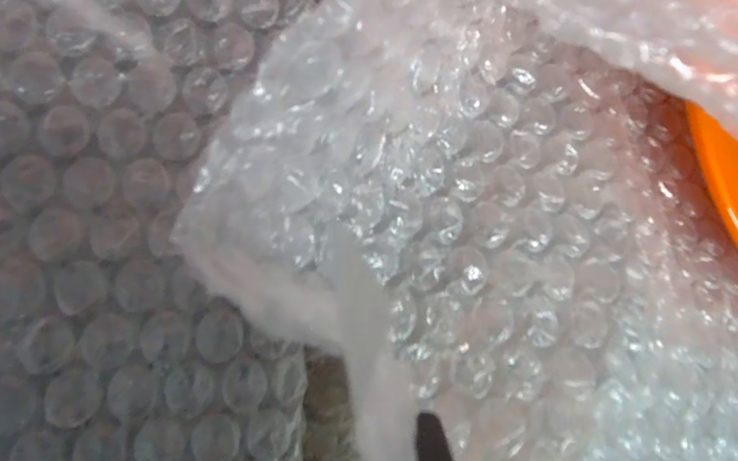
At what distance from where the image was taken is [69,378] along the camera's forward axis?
0.119 metres

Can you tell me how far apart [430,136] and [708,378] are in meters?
0.090

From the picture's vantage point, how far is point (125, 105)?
11.9cm

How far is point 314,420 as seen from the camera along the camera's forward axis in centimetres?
13.3

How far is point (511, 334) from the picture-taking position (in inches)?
5.31

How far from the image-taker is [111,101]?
118 millimetres

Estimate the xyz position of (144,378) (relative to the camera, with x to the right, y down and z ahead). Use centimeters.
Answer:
(-4.4, 2.6, 12.3)

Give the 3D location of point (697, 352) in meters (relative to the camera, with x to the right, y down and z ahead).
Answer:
(0.082, 0.028, 0.143)

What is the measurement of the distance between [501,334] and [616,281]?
31 millimetres

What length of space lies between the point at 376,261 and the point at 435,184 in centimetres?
2.1

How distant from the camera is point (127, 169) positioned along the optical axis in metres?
0.120

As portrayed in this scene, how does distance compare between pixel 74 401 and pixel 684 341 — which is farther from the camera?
pixel 684 341

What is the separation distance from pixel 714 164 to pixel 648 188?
18mm

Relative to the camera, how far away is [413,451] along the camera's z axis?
0.294 feet

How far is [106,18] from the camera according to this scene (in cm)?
11.7

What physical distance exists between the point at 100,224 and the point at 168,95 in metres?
0.028

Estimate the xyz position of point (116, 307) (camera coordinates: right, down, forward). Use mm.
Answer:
(-50, 13, 121)

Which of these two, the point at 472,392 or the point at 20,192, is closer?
the point at 20,192

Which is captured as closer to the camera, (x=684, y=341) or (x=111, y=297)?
(x=111, y=297)

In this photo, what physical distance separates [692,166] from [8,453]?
0.161 metres

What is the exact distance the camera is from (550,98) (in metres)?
0.137
